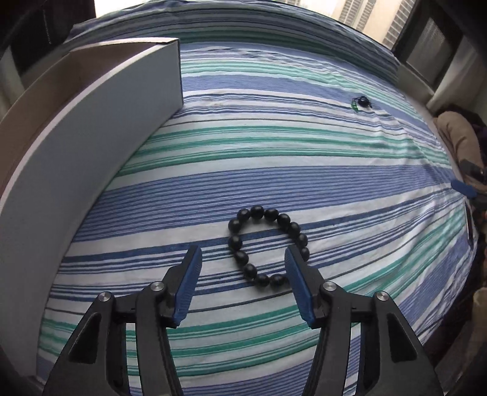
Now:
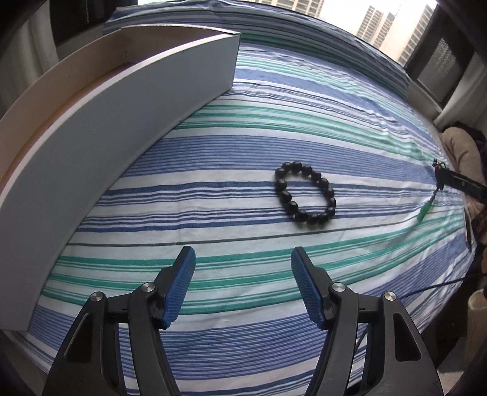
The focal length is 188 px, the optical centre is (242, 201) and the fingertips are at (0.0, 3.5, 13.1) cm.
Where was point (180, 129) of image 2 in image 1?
[121, 176]
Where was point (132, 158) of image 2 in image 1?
[78, 222]
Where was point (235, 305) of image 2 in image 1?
[194, 371]
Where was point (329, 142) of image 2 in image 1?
[305, 162]
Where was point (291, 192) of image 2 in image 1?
[250, 248]
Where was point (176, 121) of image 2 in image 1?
[118, 165]
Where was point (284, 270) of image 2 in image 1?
[241, 339]
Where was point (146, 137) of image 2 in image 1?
[90, 191]
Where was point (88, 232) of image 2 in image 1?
[58, 299]
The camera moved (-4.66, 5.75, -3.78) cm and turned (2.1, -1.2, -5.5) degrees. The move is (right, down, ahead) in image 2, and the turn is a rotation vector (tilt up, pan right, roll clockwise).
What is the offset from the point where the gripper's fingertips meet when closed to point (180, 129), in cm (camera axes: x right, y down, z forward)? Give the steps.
Match in image 1: (121, 176)
Lens distortion: too large to triangulate
Estimated depth ≈ 21.4 cm
Right of the camera ≈ -7.6 cm
Down from the camera ≈ -9.0 cm
From the fingertips = (right, down, depth) − fingertips = (-7.6, -9.0, 21.4) − (0.0, 3.5, 13.1) = (-7.6, -12.5, 8.3) cm
If I closed now, would that point be between the fingertips? no
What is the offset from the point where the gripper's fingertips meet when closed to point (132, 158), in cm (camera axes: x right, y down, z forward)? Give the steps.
Match in image 1: (78, 222)
Lens distortion: too large to triangulate
Estimated depth ≈ 17.8 cm
Right of the camera ≈ -12.1 cm
Down from the camera ≈ -4.7 cm
From the fingertips = (right, down, depth) − fingertips = (-12.1, -4.7, 17.8) − (0.0, 3.5, 13.1) = (-12.1, -8.2, 4.7) cm
If I closed now, would that point be between the fingertips? no
